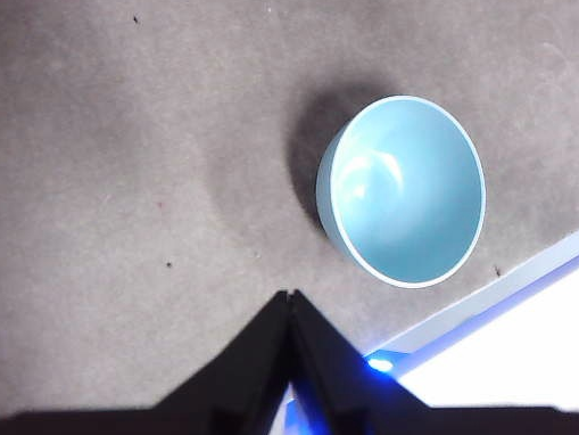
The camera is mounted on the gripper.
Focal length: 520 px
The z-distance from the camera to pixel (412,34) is 400 mm.
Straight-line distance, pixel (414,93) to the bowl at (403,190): 81 mm.
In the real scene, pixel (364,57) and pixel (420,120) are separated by 71 mm, point to point.
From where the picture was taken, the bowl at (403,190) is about 376 mm away.
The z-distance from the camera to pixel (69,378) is 282 mm.
